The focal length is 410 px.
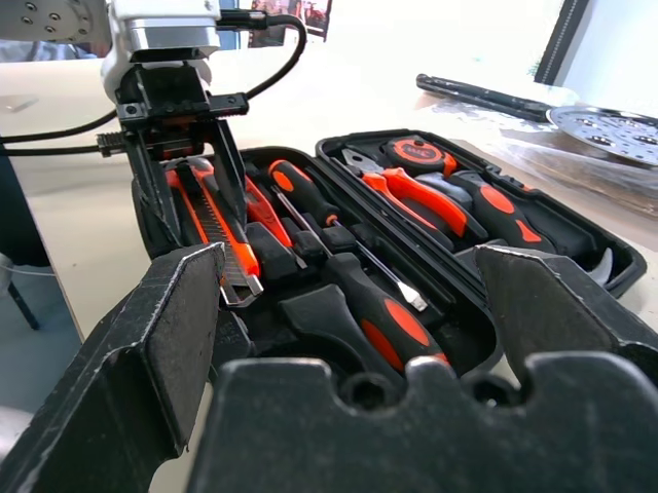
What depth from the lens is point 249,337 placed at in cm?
19.4

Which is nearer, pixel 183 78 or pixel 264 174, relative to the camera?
pixel 183 78

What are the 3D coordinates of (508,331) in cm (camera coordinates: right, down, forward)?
(3.9, 1.8, 8.6)

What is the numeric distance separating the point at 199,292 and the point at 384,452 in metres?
0.052

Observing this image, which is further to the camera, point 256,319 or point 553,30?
point 553,30

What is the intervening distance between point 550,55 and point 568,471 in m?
0.975

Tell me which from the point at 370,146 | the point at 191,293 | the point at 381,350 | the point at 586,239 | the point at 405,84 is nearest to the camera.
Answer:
the point at 191,293

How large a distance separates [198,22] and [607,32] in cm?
81.5

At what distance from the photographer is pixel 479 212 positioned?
28.9cm

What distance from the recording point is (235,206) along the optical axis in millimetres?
246

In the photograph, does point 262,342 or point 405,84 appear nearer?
point 262,342

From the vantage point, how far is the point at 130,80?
21.4 centimetres

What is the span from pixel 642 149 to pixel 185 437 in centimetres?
53.1

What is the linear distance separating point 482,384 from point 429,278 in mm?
176

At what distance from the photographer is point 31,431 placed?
52 millimetres

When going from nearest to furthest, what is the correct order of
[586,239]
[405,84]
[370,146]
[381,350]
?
[381,350] < [586,239] < [370,146] < [405,84]

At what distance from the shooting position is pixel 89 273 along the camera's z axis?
0.256 metres

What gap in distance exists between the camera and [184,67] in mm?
218

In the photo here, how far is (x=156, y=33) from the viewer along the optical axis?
7.34 inches

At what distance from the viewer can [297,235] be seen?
0.783ft

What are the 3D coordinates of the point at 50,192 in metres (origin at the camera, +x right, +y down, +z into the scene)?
(-0.220, -0.043, 0.323)

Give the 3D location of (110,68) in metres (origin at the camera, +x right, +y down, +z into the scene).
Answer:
(-0.113, -0.094, 0.213)

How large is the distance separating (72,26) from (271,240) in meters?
0.176
